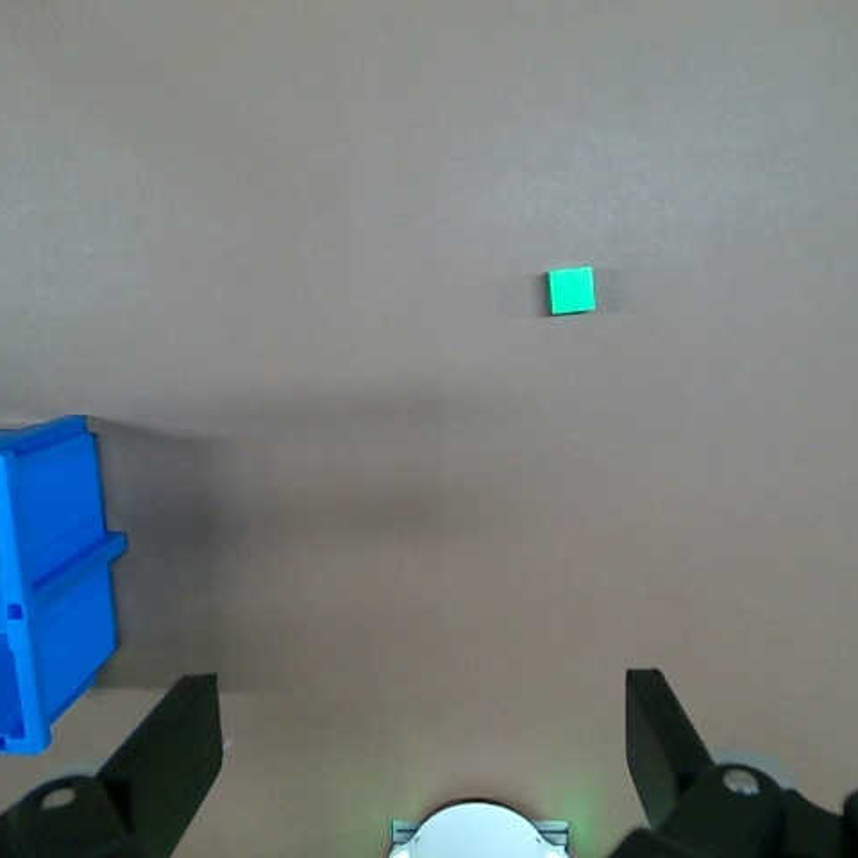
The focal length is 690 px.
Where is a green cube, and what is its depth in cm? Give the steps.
Position in the image: (569, 285)
Endpoints: (549, 290), (594, 290)
Size in pixels = 594 − 549 = 45 px
Actual size ≈ 3.7 cm
Distance = focal length × actual size / size in pixels = 690 × 3.7 / 45 = 56.7 cm
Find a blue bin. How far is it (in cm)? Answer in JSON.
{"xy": [6, 549], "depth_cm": 51.2}
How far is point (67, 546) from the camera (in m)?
0.598
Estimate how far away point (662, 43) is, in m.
0.549
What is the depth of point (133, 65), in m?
0.574
